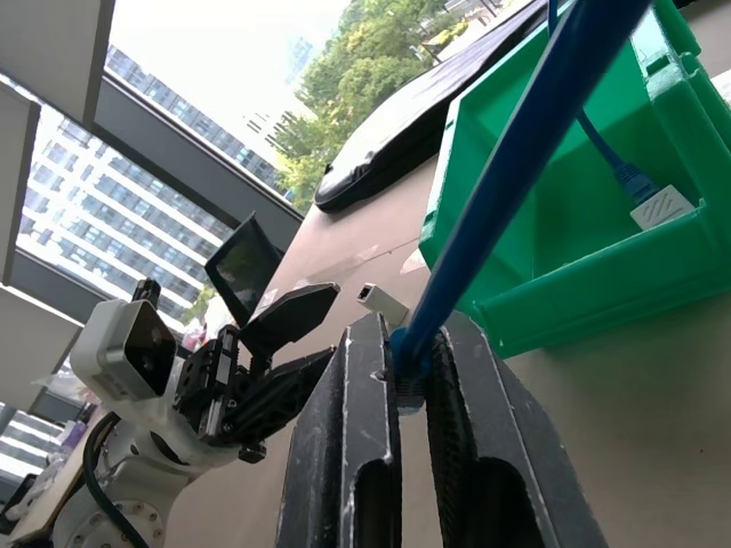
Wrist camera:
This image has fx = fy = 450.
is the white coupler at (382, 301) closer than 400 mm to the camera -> Yes
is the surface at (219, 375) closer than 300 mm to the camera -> Yes
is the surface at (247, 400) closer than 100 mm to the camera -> No
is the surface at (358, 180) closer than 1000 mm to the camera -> Yes
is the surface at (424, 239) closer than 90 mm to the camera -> No
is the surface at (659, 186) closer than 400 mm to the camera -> Yes
